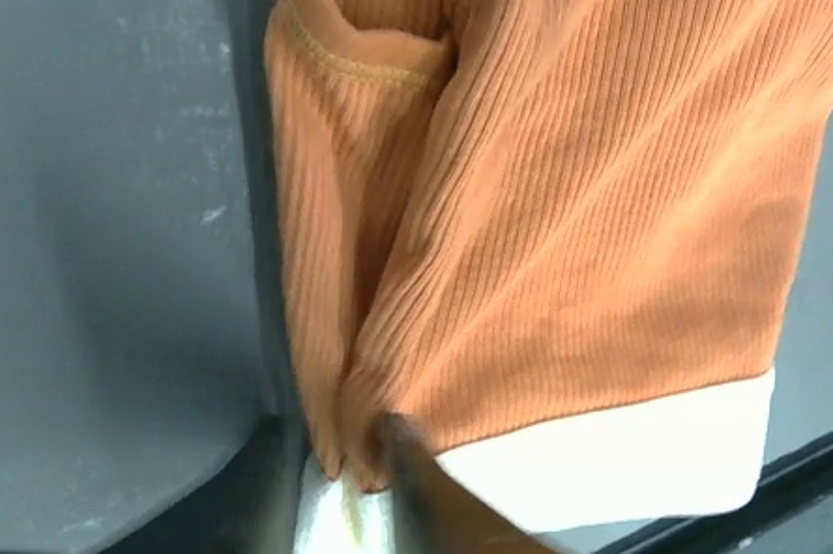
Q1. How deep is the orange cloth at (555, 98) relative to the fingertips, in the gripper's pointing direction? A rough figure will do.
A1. About 36 mm, forward only.

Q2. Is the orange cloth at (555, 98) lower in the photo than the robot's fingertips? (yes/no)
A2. No.

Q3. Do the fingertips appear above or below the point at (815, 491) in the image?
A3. In the image, the fingertips are above the point at (815, 491).

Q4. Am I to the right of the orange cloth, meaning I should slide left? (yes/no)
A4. No.

